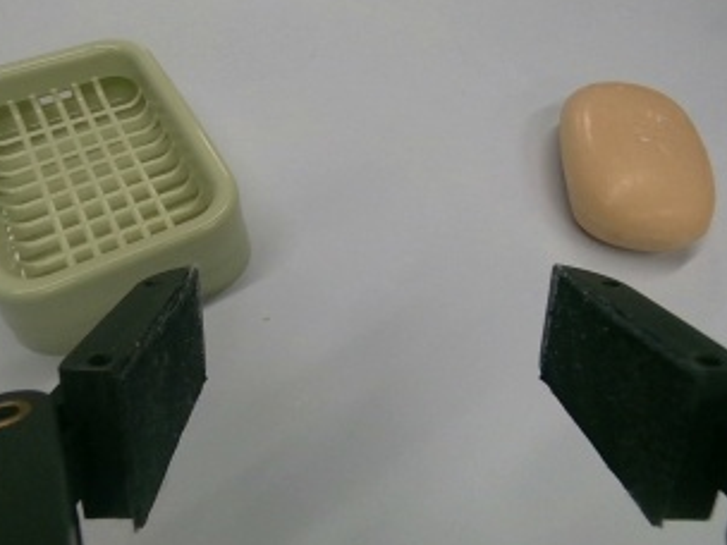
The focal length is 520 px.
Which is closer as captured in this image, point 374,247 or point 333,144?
point 374,247

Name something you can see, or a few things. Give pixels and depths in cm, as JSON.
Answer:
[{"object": "soap dish", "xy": [92, 185], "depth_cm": 18.7}, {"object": "soap bar", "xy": [634, 163], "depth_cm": 21.0}]

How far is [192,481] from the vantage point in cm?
14.7

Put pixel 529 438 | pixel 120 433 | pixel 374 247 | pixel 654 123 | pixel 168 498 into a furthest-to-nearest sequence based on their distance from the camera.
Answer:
pixel 654 123 → pixel 374 247 → pixel 529 438 → pixel 168 498 → pixel 120 433

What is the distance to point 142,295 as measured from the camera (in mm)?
86

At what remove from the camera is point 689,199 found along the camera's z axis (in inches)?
8.04

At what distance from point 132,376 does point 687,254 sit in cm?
21.9

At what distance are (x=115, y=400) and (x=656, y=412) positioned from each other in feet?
0.24

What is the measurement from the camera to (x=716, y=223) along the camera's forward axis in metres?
0.23

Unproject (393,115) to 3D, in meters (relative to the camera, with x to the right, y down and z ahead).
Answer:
(0.014, -0.075, 0.252)

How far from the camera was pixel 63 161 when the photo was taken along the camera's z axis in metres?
0.19

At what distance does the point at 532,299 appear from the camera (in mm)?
197

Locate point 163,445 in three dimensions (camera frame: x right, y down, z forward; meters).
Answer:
(-0.031, 0.027, 0.077)

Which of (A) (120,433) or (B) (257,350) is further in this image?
(B) (257,350)

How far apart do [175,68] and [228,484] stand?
0.21 metres

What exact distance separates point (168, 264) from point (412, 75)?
0.17 meters

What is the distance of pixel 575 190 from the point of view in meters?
0.21

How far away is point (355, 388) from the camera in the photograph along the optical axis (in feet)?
0.56
